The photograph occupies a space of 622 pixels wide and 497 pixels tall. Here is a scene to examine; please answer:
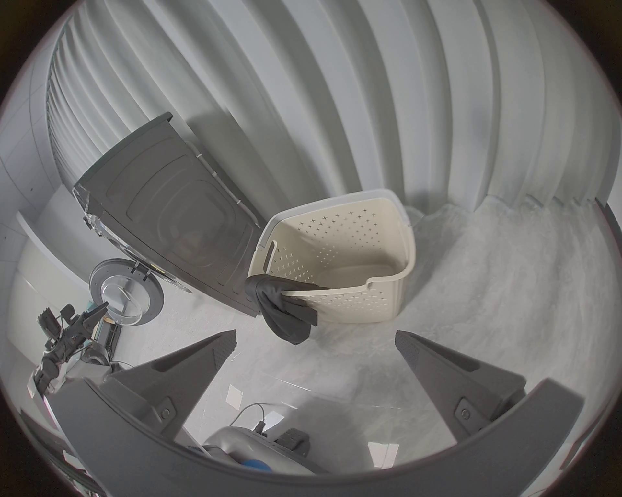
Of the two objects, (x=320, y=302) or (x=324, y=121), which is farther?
(x=324, y=121)

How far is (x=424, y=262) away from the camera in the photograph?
1.875ft

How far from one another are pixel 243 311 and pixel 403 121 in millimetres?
945

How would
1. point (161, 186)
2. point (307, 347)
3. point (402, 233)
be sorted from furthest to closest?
point (307, 347)
point (161, 186)
point (402, 233)

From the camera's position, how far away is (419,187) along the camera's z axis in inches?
23.26

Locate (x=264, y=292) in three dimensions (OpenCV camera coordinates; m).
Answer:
(-0.101, 0.092, 0.343)

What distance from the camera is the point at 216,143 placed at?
582mm

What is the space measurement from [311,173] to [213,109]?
50.7 centimetres

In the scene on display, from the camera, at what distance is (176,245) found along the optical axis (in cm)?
44.0

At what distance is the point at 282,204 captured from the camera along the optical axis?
0.897 m

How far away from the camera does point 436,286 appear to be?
1.647ft

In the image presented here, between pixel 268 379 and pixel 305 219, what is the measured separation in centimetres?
62.6

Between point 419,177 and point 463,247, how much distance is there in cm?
32.6

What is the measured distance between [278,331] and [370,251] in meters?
0.405

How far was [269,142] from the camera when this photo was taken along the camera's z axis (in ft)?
1.879

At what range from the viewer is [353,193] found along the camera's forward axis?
42.3cm

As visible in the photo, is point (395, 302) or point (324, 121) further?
point (324, 121)

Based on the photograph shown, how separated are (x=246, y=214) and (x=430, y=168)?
0.761 metres

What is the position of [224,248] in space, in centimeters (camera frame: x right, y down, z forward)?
(-33.7, 0.0, 60.4)

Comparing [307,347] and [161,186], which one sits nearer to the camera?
[161,186]

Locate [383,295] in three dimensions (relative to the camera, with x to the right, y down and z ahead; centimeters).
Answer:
(15.0, 9.8, 32.8)

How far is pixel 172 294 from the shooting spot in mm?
1248

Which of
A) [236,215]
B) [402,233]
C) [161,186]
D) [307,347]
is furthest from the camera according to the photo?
[236,215]
